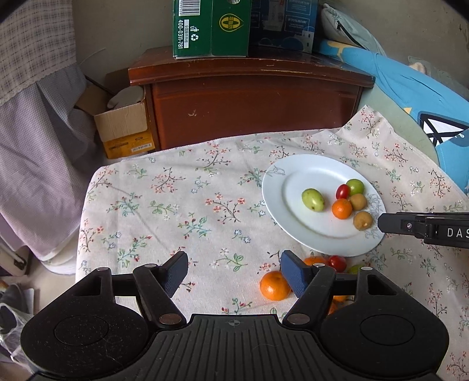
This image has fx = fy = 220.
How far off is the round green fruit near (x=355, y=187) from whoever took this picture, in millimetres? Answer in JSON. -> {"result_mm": 306}
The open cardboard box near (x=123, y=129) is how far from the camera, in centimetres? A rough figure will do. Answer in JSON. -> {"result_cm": 44}
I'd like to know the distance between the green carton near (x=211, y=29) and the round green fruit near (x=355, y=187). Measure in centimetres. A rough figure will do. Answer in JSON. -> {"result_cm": 33}
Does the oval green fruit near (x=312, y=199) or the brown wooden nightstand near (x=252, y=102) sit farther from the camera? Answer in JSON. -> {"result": "brown wooden nightstand"}
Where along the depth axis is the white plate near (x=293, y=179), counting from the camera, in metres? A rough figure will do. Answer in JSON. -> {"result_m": 0.34}
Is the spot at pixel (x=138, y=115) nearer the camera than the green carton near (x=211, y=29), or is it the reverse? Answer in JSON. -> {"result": "green carton near (x=211, y=29)"}
